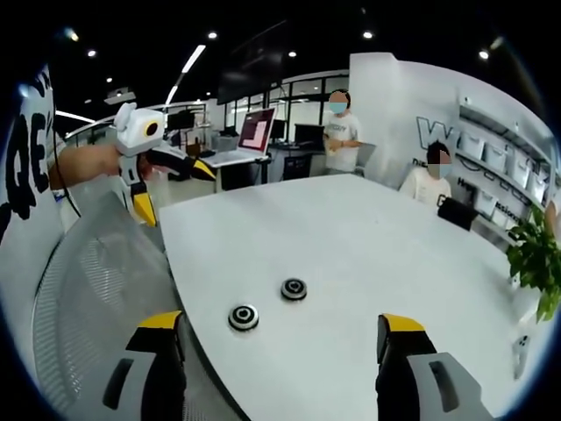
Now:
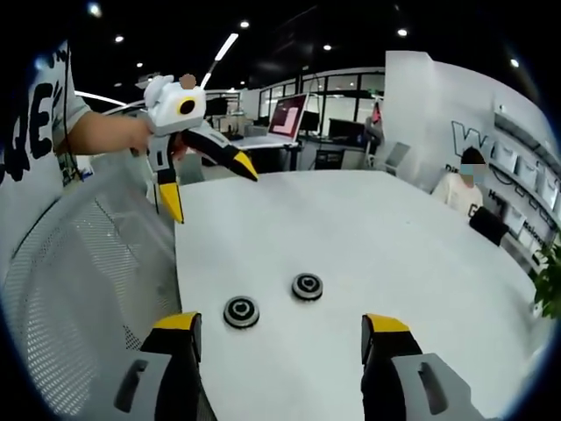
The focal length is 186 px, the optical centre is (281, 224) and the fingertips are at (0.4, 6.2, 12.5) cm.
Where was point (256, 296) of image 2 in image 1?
[251, 302]
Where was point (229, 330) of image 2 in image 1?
[234, 333]
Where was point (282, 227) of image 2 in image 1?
[263, 239]
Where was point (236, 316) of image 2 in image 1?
[239, 320]
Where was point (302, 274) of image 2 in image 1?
[288, 279]
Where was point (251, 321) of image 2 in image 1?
[252, 324]
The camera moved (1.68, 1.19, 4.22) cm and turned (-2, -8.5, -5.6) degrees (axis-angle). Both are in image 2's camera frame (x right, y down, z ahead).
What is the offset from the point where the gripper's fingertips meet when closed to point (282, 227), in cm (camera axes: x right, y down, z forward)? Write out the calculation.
Match in image 1: (263, 239)
Lens distortion: small
Corrected for the turn = (263, 239) rotated by (2, 8.5, 5.6) degrees = (290, 232)
Disparity in x = 290 − 282 = 8 px, too small to triangulate
Depth by eye ≈ 38.9 cm
Right of the camera = (x − centre x) × depth / focal length = (282 − 281) × 38.9 / 186 = 0.2 cm
Down from the camera = (y − centre y) × depth / focal length = (227 − 224) × 38.9 / 186 = 0.6 cm
From the fingertips = (right, down, depth) − fingertips = (0.2, 0.6, 38.9) − (0.4, 6.2, 12.5) = (-0.2, -5.6, 26.4) cm
Is that point where the fingertips would close? no
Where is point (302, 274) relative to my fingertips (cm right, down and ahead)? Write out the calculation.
Match in image 1: (288, 279)
Lens distortion: small
Corrected for the turn = (288, 279) rotated by (2, 8.5, 5.6) degrees = (311, 275)
Disparity in x = 311 − 302 = 9 px, too small to triangulate
Depth by eye ≈ 25.4 cm
Right of the camera ≈ 3.0 cm
Down from the camera ≈ 7.2 cm
From the fingertips = (right, down, depth) − fingertips = (3.0, 7.2, 25.4) − (0.4, 6.2, 12.5) = (2.6, 1.0, 12.9) cm
Is that point where the fingertips would close? no
